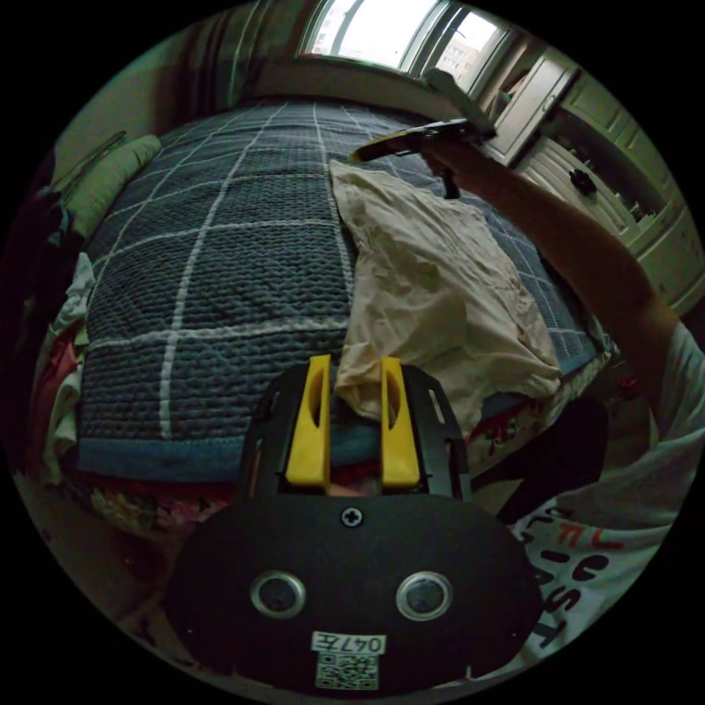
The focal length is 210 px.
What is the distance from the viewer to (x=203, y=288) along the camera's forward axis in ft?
0.758

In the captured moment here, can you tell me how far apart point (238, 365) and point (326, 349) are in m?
0.106

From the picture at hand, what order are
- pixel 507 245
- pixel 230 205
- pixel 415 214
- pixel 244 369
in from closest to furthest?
pixel 244 369
pixel 230 205
pixel 415 214
pixel 507 245

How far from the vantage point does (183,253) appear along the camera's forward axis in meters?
0.239

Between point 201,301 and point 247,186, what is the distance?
0.325 meters

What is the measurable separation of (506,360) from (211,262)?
0.506 m

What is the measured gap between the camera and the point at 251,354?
222 mm

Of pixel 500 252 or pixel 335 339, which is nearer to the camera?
pixel 335 339

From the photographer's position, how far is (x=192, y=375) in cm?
19.5

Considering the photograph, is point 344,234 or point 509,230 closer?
point 344,234

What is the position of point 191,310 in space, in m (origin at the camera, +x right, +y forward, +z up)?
(-0.218, 0.217, 0.064)

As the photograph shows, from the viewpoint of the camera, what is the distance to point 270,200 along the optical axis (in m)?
0.320

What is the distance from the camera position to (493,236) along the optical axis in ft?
1.792

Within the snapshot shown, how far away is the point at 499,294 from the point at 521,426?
0.285 m

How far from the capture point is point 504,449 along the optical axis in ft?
0.992

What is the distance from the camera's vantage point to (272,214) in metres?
0.307

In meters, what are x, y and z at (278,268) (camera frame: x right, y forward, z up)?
(-0.112, 0.270, 0.130)

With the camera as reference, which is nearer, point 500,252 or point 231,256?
point 231,256

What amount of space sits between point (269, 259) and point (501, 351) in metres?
0.412

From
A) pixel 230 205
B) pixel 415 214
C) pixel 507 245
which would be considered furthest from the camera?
pixel 507 245

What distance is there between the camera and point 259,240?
279 millimetres

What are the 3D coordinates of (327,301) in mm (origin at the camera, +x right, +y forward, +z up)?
(-38, 273, 78)

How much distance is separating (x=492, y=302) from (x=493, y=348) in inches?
4.97
